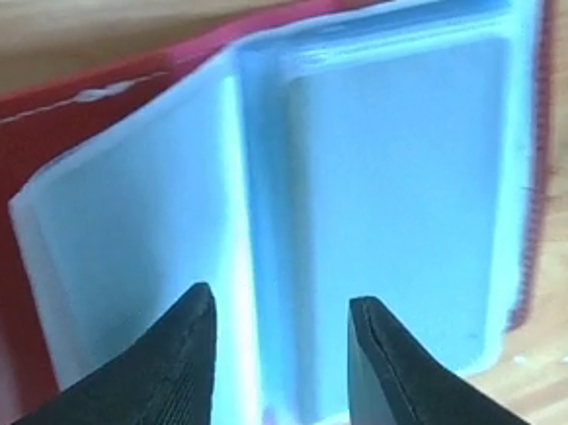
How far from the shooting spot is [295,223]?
0.174 m

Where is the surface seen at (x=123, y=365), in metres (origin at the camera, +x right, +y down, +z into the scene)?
(-0.021, 0.020, 0.109)

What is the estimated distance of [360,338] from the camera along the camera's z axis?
12.3cm

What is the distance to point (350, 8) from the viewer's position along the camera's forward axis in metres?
0.175

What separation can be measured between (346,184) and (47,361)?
0.224 ft

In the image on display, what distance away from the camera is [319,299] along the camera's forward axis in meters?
0.182

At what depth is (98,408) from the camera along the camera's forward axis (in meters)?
0.093

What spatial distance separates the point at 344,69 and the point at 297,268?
0.043 metres

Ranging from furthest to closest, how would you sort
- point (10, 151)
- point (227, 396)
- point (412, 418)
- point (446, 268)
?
point (446, 268)
point (227, 396)
point (10, 151)
point (412, 418)

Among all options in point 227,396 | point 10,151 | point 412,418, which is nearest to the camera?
point 412,418

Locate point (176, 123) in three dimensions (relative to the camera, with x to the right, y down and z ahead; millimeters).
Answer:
(-19, -16, 150)

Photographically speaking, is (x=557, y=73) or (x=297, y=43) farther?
(x=557, y=73)

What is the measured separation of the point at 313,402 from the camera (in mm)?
196

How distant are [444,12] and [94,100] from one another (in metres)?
0.075

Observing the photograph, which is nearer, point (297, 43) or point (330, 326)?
point (297, 43)

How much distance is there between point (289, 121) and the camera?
163mm

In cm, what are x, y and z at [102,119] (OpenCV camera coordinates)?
(-3.2, -1.6, 14.8)

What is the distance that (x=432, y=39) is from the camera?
0.556 ft

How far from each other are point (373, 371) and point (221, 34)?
0.265 ft

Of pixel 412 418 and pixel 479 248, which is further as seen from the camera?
pixel 479 248

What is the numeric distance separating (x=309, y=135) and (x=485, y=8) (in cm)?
4.8

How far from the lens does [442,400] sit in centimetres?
9.6
